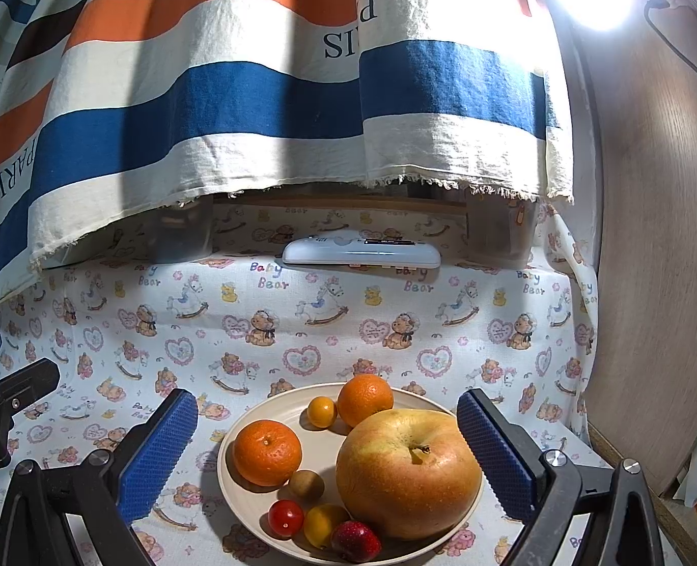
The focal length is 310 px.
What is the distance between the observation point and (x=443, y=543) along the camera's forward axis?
14.0 centimetres

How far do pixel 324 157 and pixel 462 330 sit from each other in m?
0.222

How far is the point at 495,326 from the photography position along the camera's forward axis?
0.952ft

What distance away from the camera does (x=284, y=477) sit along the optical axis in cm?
17.8

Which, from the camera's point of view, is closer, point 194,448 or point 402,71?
point 402,71

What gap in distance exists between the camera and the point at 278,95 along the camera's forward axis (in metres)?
0.238

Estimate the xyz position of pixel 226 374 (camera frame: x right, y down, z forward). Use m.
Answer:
(-0.124, 0.093, 0.291)

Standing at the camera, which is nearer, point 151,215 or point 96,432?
point 96,432

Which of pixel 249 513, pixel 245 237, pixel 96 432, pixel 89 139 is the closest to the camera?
pixel 249 513

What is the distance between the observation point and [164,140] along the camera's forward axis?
0.211 m

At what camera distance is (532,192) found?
0.216 meters

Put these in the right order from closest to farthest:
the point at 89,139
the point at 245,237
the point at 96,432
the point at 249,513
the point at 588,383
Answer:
the point at 249,513, the point at 89,139, the point at 96,432, the point at 588,383, the point at 245,237

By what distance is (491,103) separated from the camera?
19.0 centimetres

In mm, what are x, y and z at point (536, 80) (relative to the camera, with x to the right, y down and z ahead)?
(163, -175, 190)

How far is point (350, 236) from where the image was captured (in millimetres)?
368

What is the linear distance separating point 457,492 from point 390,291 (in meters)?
0.186

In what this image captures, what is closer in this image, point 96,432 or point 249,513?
point 249,513

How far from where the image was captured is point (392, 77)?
0.658 ft

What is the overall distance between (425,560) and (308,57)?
432mm

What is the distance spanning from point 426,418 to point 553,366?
0.744 ft

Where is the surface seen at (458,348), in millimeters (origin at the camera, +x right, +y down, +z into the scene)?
(111, 65, 296)

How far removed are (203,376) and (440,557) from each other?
274 millimetres

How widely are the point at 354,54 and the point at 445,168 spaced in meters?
0.181
